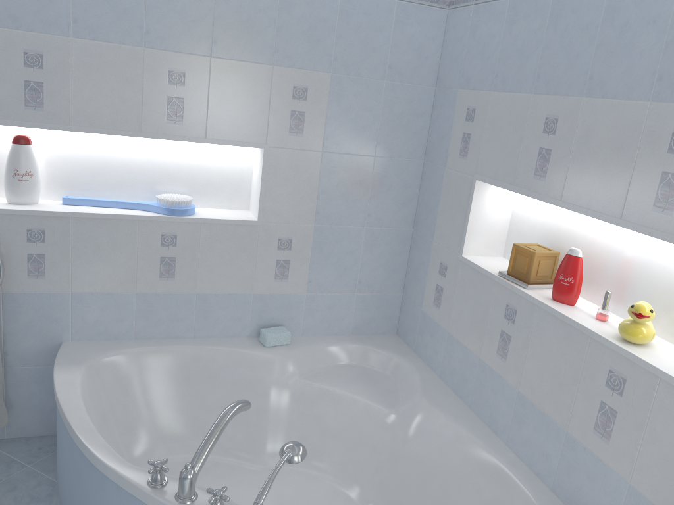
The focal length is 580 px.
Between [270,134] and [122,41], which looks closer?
[122,41]

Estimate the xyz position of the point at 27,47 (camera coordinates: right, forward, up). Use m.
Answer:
(-1.12, 2.12, 0.75)

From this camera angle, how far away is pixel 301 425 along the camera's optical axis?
2539mm

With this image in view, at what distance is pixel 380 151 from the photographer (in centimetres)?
266

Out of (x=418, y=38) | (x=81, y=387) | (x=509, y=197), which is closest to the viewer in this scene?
(x=81, y=387)

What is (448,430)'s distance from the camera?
220 cm

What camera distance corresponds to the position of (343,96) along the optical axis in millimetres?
2534

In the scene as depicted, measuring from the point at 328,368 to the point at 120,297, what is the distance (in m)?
0.98

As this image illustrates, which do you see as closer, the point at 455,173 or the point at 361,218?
the point at 455,173

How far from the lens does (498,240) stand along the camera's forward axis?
2.43 m

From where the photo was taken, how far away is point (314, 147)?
2559 millimetres

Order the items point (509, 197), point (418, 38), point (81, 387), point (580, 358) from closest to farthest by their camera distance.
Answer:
point (580, 358), point (81, 387), point (509, 197), point (418, 38)

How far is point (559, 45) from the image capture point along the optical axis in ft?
6.21

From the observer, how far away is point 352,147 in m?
2.61

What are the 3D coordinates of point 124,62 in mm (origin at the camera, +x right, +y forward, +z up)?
(-813, 2227, 727)

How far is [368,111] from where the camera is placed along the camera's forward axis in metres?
2.59

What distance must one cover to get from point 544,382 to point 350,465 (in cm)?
94

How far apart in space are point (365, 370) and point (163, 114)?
56.5 inches

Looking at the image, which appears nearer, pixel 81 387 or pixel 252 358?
pixel 81 387

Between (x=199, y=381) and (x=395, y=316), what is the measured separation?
1010 mm

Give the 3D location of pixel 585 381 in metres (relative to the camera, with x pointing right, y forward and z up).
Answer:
(0.74, 1.74, -0.38)

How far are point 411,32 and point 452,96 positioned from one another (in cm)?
34

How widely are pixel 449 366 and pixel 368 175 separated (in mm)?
925
